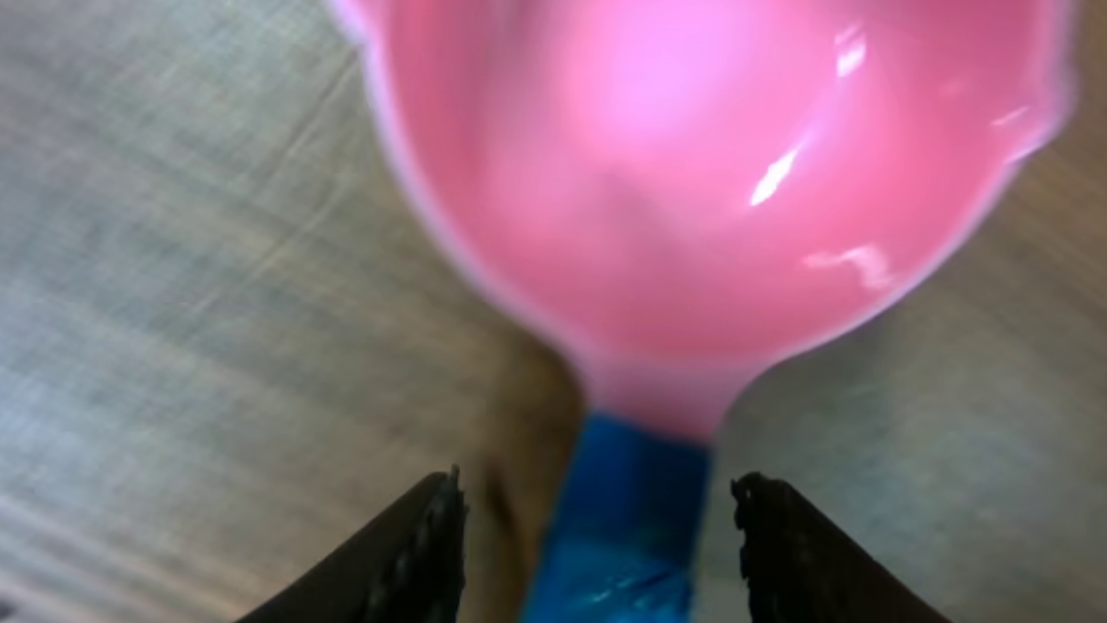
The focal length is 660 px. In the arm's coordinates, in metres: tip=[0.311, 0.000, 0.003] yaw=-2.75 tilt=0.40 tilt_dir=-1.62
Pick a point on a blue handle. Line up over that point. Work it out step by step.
Blue handle: at (611, 581)
Spot straight below the gripper: (609, 511)
Gap right in the picture ≈ -0.002 m
Gap up in the picture ≈ -0.006 m
Picture right, in the arm's axes = (cos(yaw), sin(yaw)) = (cos(-2.75), sin(-2.75)) = (-0.924, -0.382)
Picture up, in the arm's axes = (-sin(yaw), cos(yaw)) = (0.382, -0.924)
Move = gap right × picture right + gap up × picture up = -0.002 × (-0.924, -0.382) + (-0.006) × (0.382, -0.924) = (0.000, 0.006) m
Target = tip + move = (0.311, 0.000) + (0.000, 0.006) = (0.311, 0.006) m
Length of the move = √(0.000² + 0.006²) = 0.006 m
Lined up to begin with (within 0.02 m)? 0.006 < 0.02, so yes
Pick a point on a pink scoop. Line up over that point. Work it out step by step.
Pink scoop: at (716, 107)
Spot straight below the gripper: (609, 511)
Gap right in the picture ≈ 0.017 m
Gap up in the picture ≈ 0.059 m
Picture right, in the arm's axes = (cos(yaw), sin(yaw)) = (cos(-2.75), sin(-2.75)) = (-0.924, -0.382)
Picture up, in the arm's axes = (-sin(yaw), cos(yaw)) = (0.382, -0.924)
Move = gap right × picture right + gap up × picture up = 0.017 × (-0.924, -0.382) + 0.059 × (0.382, -0.924) = (0.007, -0.061) m
Target = tip + move = (0.311, 0.000) + (0.007, -0.061) = (0.318, -0.061) m
Length of the move = √(0.007² + (-0.061)²) = 0.061 m
Lined up to begin with (within 0.02 m)? 0.061 ≥ 0.02, so no
